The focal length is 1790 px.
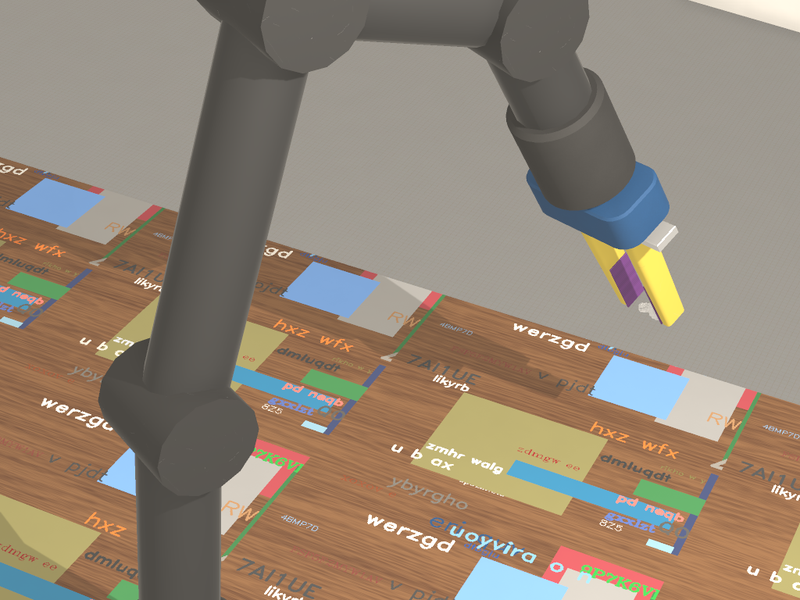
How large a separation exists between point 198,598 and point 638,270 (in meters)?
0.31

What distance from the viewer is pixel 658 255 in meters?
1.03

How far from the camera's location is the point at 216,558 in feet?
3.08

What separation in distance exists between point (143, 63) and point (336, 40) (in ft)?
9.16

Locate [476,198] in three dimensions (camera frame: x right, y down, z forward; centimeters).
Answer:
(13.6, -18.1, 317.3)

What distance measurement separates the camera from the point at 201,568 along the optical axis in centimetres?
93.2

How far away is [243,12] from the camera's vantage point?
0.78 metres

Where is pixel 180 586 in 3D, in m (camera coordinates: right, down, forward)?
(-0.115, 0.149, 0.933)

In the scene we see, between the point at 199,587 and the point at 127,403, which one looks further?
the point at 199,587

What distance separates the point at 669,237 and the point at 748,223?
7.260 feet

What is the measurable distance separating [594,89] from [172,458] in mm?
299

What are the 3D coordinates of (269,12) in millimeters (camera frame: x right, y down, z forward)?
(-56, -123, 765)

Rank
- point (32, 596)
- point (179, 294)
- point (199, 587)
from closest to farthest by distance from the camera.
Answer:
1. point (179, 294)
2. point (199, 587)
3. point (32, 596)

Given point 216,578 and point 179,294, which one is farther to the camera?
point 216,578

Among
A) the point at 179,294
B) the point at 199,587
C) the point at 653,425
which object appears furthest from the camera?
the point at 653,425

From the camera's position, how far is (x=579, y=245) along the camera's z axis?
3061 mm

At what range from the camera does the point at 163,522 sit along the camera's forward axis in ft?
2.98

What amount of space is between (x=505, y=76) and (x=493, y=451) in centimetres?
33.4

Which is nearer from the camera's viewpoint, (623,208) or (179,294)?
(179,294)

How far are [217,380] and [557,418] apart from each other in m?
0.40

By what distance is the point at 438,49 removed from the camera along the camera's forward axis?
3657 millimetres

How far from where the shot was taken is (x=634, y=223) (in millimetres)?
983

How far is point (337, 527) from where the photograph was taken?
3.642ft
